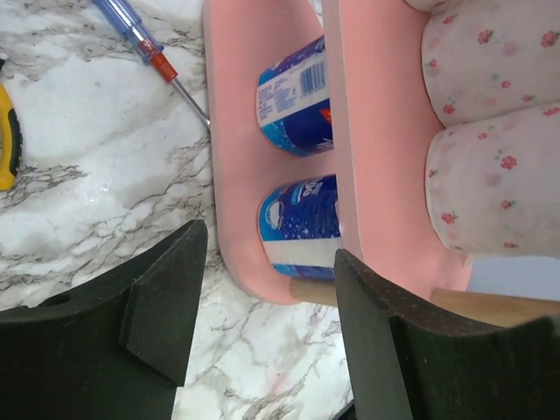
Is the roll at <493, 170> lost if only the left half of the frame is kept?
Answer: yes
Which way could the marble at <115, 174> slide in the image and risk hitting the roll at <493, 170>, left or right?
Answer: right
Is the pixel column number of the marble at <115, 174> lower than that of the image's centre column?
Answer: yes
